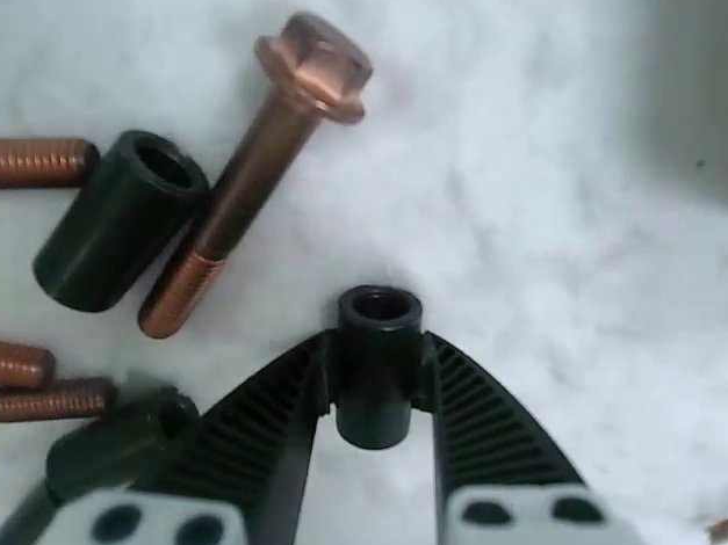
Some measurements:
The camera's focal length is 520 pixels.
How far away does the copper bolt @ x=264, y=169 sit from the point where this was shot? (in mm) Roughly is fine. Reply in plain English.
The picture puts the copper bolt @ x=264, y=169 at a depth of 102 millimeters.
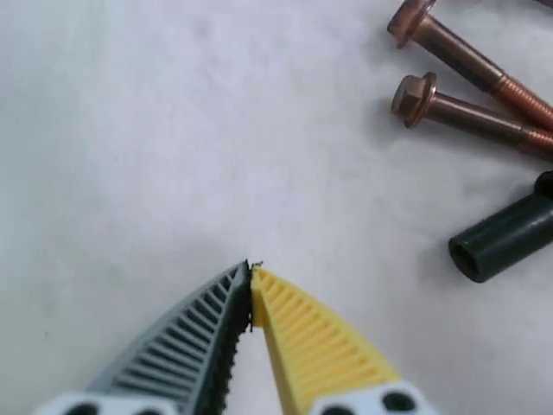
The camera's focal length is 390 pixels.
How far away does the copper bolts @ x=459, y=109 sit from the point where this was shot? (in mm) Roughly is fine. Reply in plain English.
The picture puts the copper bolts @ x=459, y=109 at a depth of 148 millimeters.
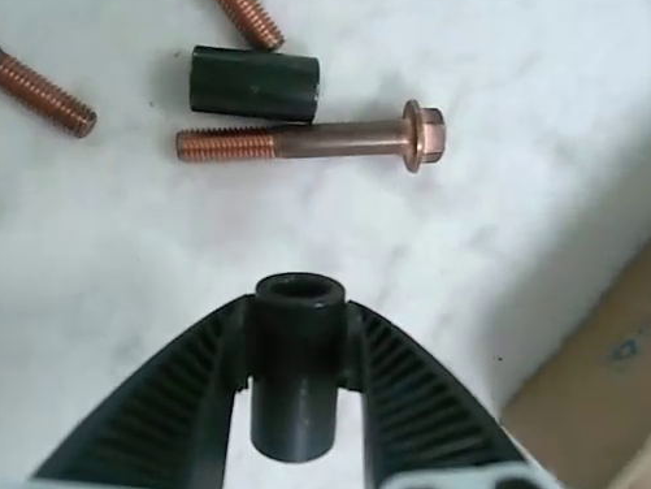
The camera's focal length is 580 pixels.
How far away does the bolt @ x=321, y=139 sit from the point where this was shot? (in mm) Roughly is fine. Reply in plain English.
The picture puts the bolt @ x=321, y=139 at a depth of 154 millimeters.
